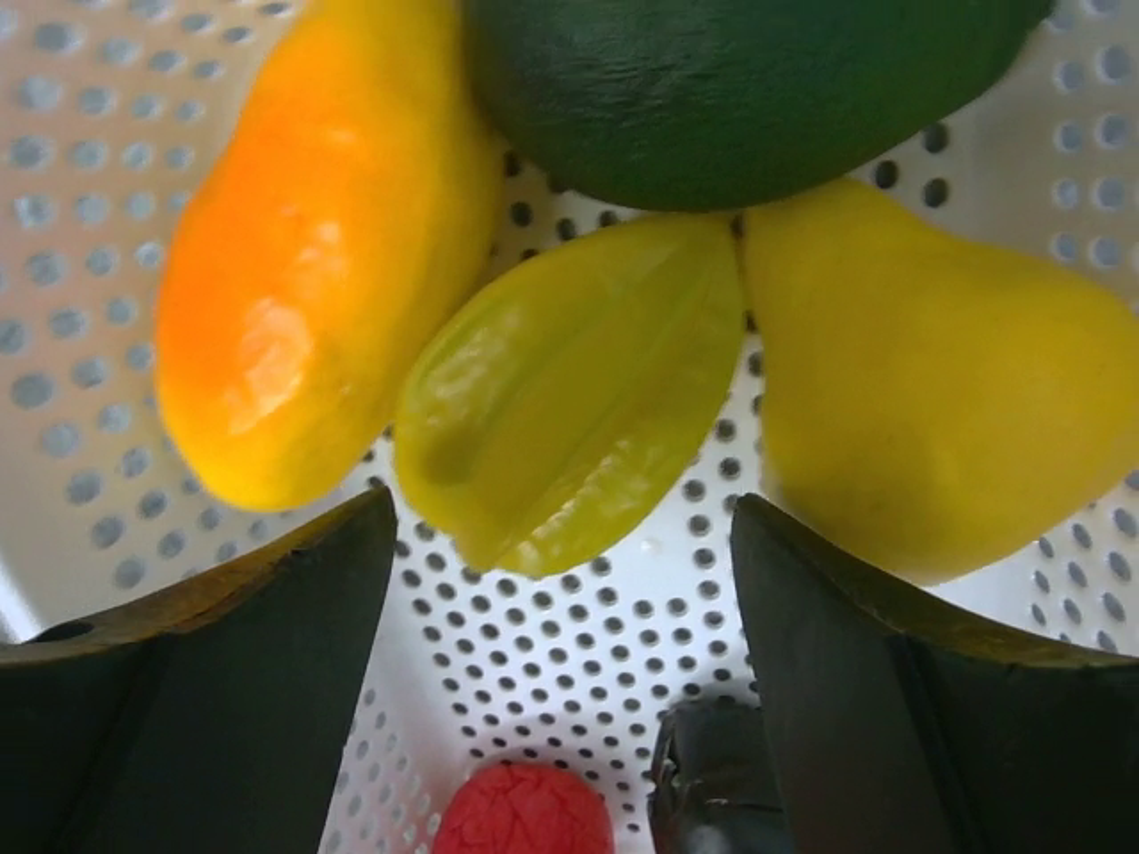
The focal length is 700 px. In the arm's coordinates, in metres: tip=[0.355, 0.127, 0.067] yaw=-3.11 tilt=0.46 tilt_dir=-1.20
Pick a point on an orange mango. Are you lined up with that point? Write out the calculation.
Orange mango: pixel (333, 235)
Spot straight below the gripper: (564, 493)
Gap right in the image: about -0.041 m
Gap up in the image: about 0.057 m
Image right, in the arm's axes = (cos(yaw), sin(yaw)) = (cos(-3.11), sin(-3.11)) = (-1.000, -0.032)
Image up, in the arm's axes = (-sin(yaw), cos(yaw)) = (0.032, -1.000)
Move = gap right * image right + gap up * image up = -0.041 * (-1.000, -0.032) + 0.057 * (0.032, -1.000) = (0.043, -0.056) m
Goal = tip + move = (0.355, 0.127) + (0.043, -0.056) = (0.398, 0.071) m
Length of the move = sqrt(0.043^2 + (-0.056)^2) = 0.071 m
Lined up (within 0.02 m)? 0.071 >= 0.02, so no
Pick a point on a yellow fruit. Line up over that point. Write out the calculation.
Yellow fruit: pixel (951, 401)
Spot straight below the gripper: (564, 493)
Gap right in the image: about 0.068 m
Gap up in the image: about 0.035 m
Image right, in the arm's axes = (cos(yaw), sin(yaw)) = (cos(-3.11), sin(-3.11)) = (-1.000, -0.032)
Image up, in the arm's axes = (-sin(yaw), cos(yaw)) = (0.032, -1.000)
Move = gap right * image right + gap up * image up = 0.068 * (-1.000, -0.032) + 0.035 * (0.032, -1.000) = (-0.067, -0.037) m
Goal = tip + move = (0.355, 0.127) + (-0.067, -0.037) = (0.288, 0.090) m
Length of the move = sqrt((-0.067)^2 + (-0.037)^2) = 0.077 m
Lined up to begin with (within 0.02 m)? 0.077 >= 0.02, so no
